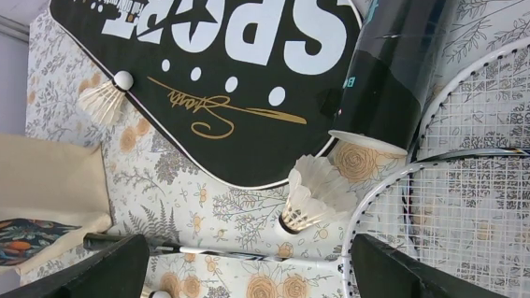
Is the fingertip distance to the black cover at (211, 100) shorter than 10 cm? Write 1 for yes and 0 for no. 0
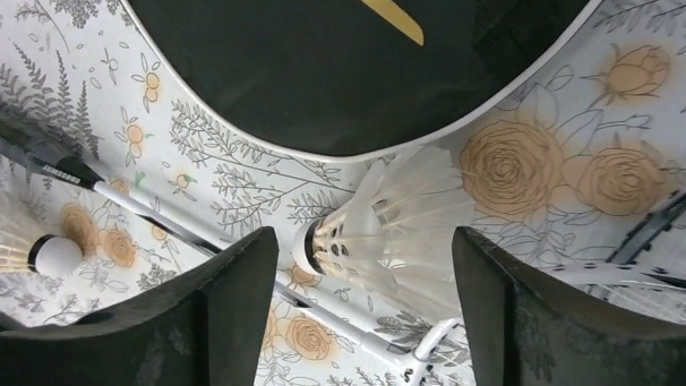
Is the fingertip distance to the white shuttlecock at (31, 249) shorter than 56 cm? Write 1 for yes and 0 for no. 1
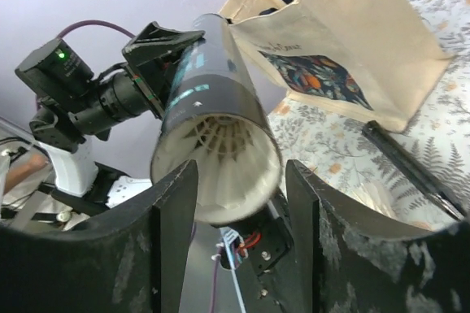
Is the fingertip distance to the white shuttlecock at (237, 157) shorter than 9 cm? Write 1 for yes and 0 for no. 1
